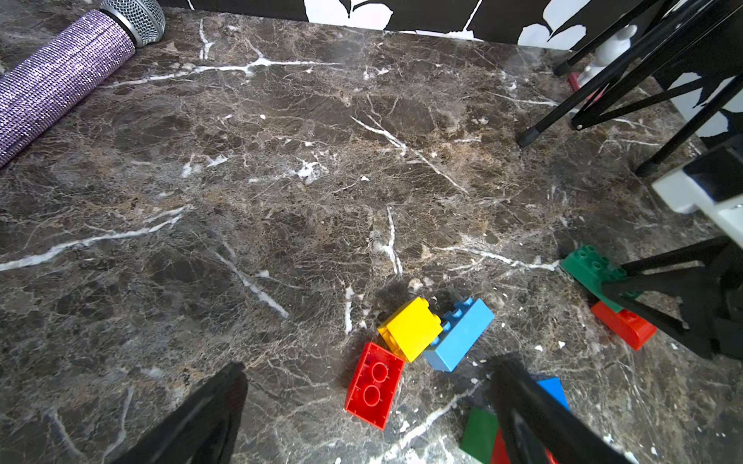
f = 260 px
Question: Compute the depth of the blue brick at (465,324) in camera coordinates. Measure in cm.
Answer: Estimated at 22.2 centimetres.

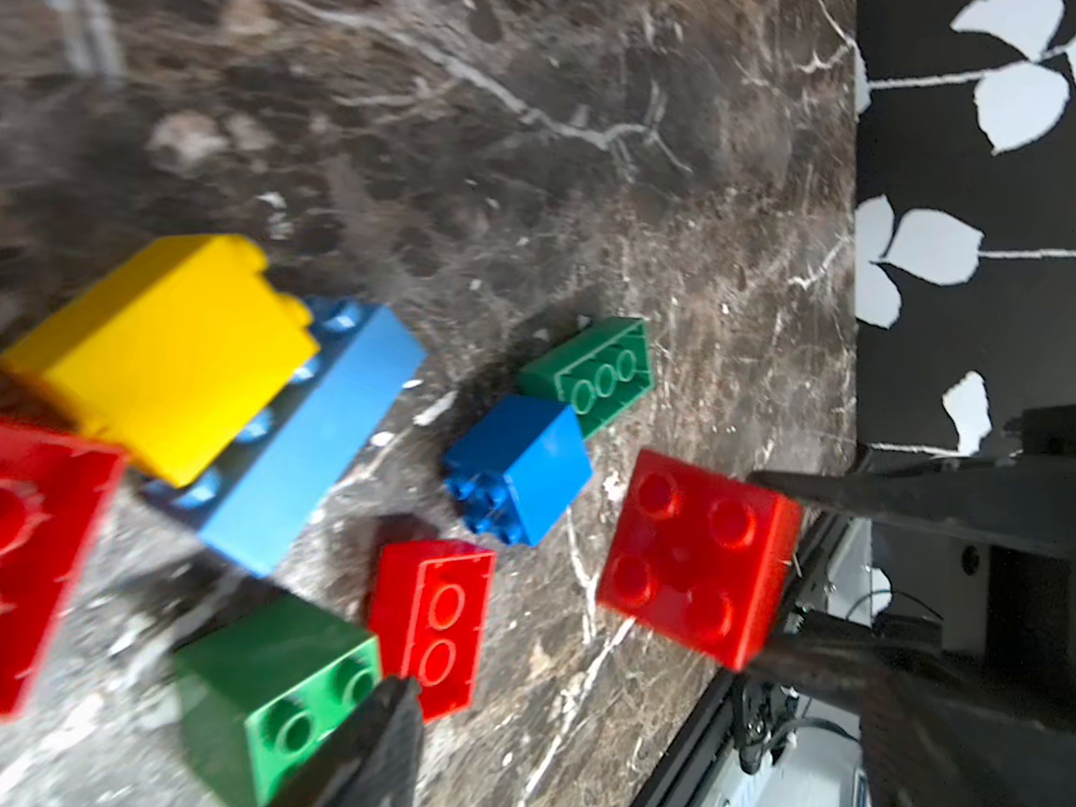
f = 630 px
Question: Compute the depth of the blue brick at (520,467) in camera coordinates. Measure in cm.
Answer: Estimated at 21.2 centimetres.

